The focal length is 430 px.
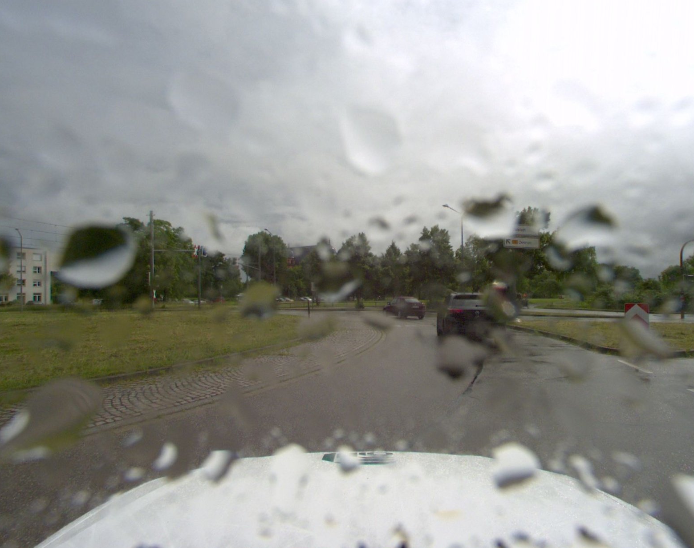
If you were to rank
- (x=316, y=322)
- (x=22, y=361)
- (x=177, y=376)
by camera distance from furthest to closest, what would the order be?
(x=316, y=322) → (x=22, y=361) → (x=177, y=376)

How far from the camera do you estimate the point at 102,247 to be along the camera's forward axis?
71.3 m

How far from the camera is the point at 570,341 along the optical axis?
11.3m

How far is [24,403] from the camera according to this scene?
546cm

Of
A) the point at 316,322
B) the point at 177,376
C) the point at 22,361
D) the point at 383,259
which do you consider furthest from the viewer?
the point at 383,259

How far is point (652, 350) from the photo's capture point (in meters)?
10.3

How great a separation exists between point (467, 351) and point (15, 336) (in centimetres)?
1210

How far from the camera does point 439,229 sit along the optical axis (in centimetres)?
4880

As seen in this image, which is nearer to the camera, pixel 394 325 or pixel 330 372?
pixel 330 372

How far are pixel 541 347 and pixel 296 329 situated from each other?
7640 millimetres

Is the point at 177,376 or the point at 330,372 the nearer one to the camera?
the point at 177,376

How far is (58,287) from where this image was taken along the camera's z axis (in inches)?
2211

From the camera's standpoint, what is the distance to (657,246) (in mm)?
10405

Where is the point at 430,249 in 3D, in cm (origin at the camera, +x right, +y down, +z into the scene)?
(867, -250, 4476)

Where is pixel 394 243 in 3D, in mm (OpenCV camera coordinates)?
(6679, -4255, 60851)

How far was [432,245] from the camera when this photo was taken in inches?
1830

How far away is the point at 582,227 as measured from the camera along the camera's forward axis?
61619 mm

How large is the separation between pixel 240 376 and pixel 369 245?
157ft

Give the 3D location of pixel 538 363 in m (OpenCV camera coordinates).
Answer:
(3.99, 1.85, 8.88)

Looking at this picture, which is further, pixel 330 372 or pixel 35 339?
pixel 35 339

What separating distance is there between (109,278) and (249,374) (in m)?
71.9

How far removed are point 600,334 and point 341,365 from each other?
29.7 feet

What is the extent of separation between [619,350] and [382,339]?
21.2 feet
